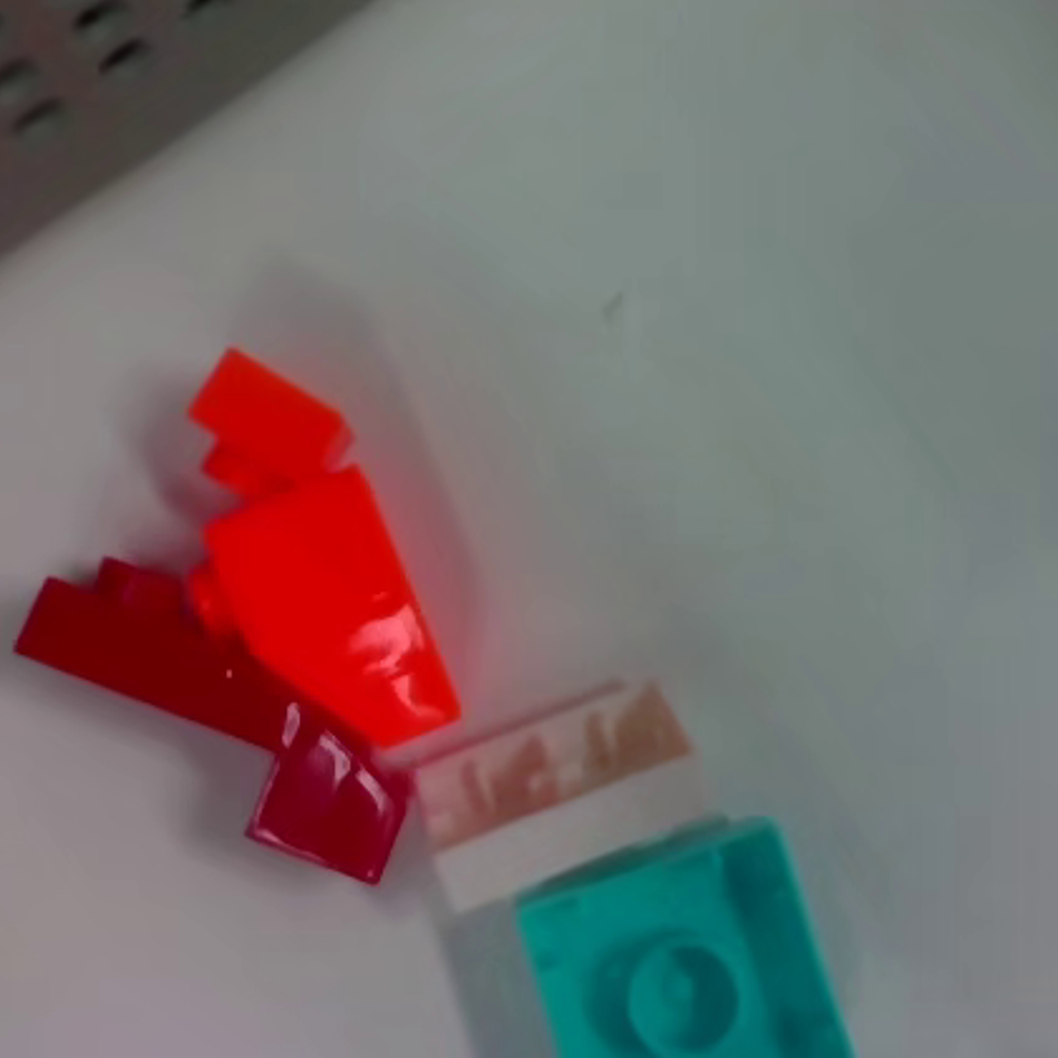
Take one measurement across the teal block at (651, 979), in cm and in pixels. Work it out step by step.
True size ≈ 3.2 cm
Endpoints: (546, 1014), (812, 927)
Size in the image = √((812 - 546)² + (1014 - 927)²) = 280 px
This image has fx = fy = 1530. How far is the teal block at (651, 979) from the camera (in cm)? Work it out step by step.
Depth = focal length · true size / size in the image = 1530 · 3.2 / 280 = 17.5 cm
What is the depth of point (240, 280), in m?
0.189
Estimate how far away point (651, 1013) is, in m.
0.174
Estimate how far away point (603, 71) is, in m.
0.195
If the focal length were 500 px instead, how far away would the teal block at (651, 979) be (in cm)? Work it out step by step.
Depth = focal length · true size / size in the image = 500 · 3.2 / 280 = 5.7 cm
